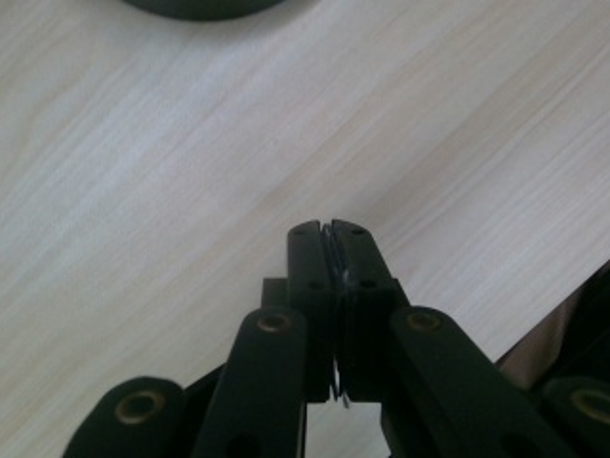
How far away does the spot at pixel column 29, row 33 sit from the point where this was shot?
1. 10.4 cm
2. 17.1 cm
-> 2.
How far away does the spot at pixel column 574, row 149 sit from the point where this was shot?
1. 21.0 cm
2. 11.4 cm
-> 1.
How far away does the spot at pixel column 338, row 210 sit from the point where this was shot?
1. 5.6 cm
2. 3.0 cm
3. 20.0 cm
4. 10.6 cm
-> 3.
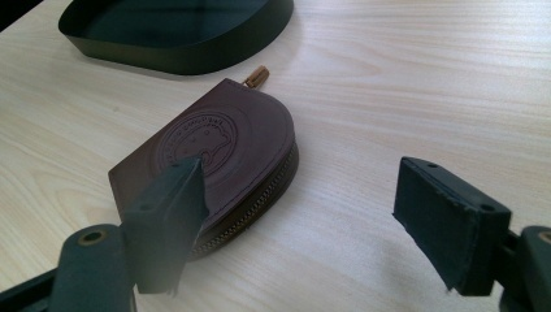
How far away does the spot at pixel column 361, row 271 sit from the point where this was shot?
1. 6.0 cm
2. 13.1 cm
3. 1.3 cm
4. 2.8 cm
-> 2.
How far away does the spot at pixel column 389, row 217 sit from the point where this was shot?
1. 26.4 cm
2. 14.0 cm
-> 2.
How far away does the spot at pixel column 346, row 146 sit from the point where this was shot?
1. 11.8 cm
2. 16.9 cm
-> 2.
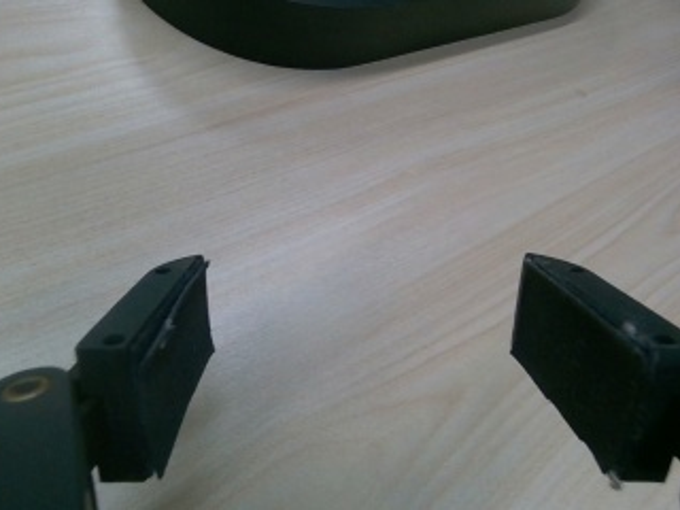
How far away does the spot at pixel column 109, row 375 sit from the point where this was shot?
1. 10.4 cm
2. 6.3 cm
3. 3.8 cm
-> 2.
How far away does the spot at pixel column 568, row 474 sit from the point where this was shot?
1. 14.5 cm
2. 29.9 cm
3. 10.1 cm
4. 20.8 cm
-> 1.
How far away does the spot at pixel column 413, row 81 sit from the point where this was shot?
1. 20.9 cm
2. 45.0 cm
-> 1.
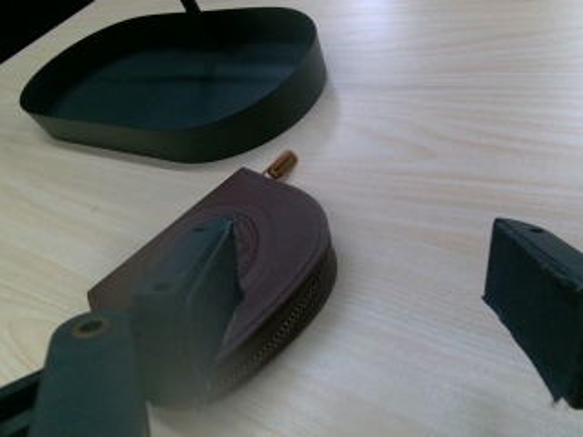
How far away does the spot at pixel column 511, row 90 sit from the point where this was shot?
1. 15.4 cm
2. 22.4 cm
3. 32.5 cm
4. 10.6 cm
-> 2.
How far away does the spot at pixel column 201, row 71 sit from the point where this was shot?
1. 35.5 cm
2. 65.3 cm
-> 1.
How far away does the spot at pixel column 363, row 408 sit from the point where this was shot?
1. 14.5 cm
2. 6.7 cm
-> 1.
